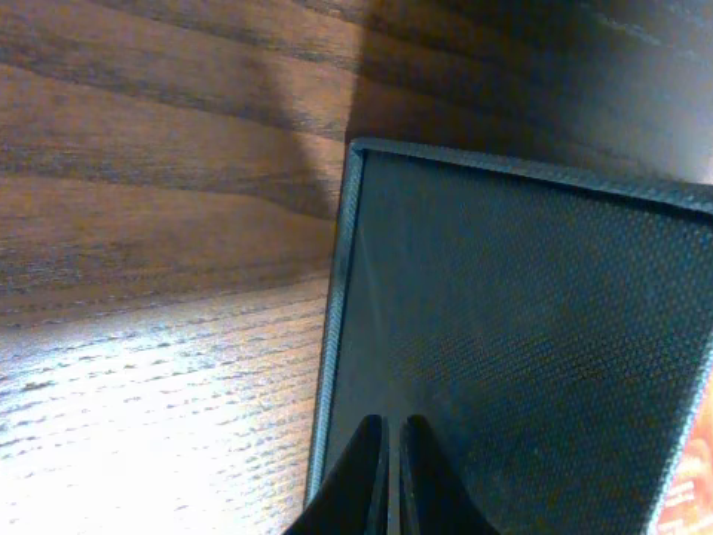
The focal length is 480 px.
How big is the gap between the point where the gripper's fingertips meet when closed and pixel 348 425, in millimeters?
29

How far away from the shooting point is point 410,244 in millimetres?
99

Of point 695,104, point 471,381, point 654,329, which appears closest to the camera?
point 654,329

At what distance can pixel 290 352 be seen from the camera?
121mm

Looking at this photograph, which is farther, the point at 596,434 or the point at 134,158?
the point at 134,158

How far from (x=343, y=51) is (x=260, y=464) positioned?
102 millimetres

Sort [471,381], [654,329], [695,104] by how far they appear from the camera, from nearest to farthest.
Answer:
1. [654,329]
2. [471,381]
3. [695,104]

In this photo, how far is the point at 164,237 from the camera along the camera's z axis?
3.79 inches

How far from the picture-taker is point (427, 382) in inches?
3.78

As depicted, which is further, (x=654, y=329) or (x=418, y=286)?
(x=418, y=286)

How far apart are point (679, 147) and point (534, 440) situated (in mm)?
184

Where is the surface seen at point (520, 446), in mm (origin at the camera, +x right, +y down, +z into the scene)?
(27, 30, 78)

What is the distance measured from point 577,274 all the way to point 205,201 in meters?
0.070

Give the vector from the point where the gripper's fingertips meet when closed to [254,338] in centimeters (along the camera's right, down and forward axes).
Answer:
(-3.0, -1.8, 1.9)

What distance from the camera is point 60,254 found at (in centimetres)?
8.8

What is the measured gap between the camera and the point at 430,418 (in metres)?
0.096

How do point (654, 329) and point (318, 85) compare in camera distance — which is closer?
point (654, 329)

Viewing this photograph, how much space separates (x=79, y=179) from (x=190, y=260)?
24 mm

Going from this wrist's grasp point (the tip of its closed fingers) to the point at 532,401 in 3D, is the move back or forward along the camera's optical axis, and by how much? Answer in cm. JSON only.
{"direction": "back", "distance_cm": 1.9}

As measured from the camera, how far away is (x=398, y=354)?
104 millimetres

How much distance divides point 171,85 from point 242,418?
0.076 m

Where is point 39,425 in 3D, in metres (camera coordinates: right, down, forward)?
(-0.059, 0.030, 0.095)

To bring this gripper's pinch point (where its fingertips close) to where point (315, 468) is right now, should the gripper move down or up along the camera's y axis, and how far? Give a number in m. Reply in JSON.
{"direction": "down", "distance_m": 0.023}

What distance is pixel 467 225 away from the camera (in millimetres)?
85

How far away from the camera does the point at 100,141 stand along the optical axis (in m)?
0.086

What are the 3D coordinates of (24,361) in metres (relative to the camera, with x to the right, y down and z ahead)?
(-0.059, 0.017, 0.090)

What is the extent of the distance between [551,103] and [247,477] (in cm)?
13.8
